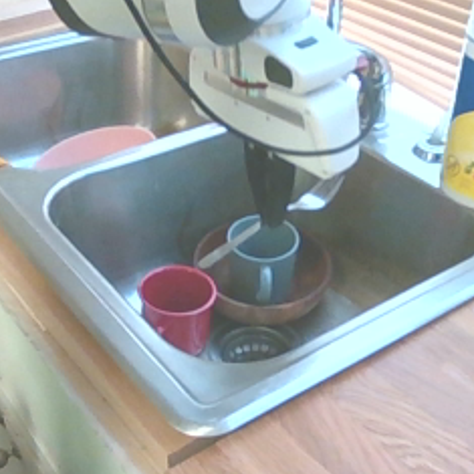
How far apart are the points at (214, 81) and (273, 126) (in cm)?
8.9
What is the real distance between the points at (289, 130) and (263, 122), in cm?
3.6
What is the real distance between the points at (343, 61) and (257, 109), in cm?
10.2
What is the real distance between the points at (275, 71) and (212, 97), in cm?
13.4
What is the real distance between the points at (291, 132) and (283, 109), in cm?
2.0
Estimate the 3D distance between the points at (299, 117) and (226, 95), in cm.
10.0
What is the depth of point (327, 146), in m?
0.650
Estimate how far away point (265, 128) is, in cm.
71.5
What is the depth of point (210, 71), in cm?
75.4
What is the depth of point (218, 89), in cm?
75.1
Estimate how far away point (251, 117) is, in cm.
72.7
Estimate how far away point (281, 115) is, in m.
0.692
